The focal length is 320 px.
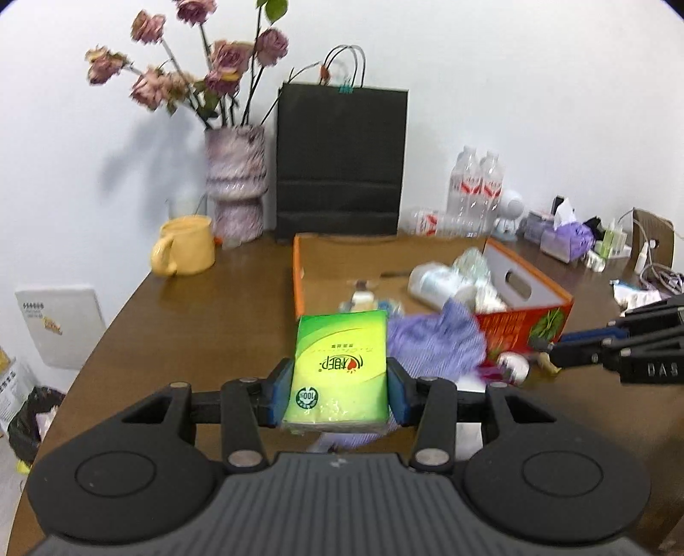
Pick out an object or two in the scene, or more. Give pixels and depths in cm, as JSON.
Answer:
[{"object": "brown wooden table", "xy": [204, 308], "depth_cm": 41.3}, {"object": "crumpled lilac striped cloth", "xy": [436, 339], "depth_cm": 24.3}, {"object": "yellow ceramic mug", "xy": [186, 249], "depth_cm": 48.5}, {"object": "black paper carrier bag", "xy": [343, 163], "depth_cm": 59.8}]

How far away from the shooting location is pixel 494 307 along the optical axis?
0.381 meters

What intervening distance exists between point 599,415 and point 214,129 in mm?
740

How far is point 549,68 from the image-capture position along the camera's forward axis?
24.09 inches

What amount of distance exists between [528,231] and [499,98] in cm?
38.5

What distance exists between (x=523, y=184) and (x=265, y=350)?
835mm

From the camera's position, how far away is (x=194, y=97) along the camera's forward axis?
1.580ft

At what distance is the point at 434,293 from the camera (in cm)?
41.7

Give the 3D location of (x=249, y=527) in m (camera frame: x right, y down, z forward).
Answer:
(-0.015, 0.039, 0.039)

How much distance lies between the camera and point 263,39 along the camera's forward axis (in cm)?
41.2

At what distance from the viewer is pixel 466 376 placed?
0.775 feet

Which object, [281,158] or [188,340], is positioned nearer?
[188,340]

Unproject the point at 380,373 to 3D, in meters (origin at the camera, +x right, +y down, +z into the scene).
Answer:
(0.018, 0.039, 0.140)

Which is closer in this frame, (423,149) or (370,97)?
(370,97)

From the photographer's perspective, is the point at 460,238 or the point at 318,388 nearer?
the point at 318,388

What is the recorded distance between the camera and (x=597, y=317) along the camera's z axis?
42.6 centimetres

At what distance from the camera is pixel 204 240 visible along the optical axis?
50.4cm

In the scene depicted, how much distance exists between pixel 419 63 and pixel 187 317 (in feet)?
2.374
